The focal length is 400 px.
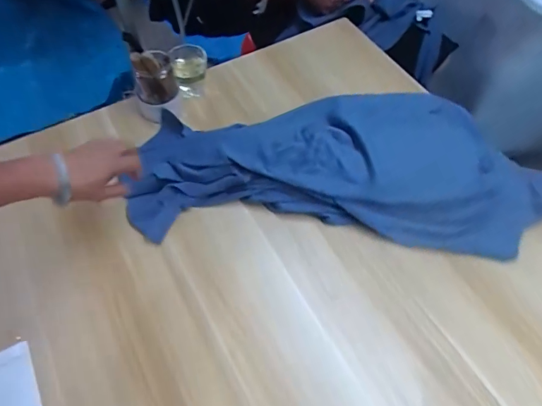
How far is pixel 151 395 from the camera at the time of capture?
588mm

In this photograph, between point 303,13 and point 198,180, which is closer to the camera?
point 198,180

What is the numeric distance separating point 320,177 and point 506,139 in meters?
1.198

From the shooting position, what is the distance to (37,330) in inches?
21.60

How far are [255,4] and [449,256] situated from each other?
809 mm

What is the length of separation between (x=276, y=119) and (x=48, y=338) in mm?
505

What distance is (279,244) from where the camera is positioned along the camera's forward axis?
0.645m

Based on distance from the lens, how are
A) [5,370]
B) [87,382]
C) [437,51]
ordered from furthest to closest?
[437,51]
[87,382]
[5,370]

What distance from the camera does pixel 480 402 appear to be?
52.6 centimetres

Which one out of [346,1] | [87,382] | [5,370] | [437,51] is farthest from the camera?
[437,51]

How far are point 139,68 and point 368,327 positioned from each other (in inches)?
21.41

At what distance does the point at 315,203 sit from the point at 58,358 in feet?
1.476

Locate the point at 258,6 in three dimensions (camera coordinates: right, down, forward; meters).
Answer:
(-0.034, -0.527, 1.070)

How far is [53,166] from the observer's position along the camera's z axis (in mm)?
446

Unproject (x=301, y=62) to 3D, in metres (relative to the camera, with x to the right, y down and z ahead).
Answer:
(0.068, -0.316, 0.903)

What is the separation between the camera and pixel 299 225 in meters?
0.651

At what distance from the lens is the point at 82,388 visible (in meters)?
0.571

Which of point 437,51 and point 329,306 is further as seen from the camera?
point 437,51

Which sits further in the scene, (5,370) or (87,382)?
(87,382)

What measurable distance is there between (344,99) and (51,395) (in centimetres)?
66.6

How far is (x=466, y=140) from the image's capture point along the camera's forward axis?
701 millimetres

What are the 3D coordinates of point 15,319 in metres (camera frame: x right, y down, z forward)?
(-0.361, 0.165, 0.536)

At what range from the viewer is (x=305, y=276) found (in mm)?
627
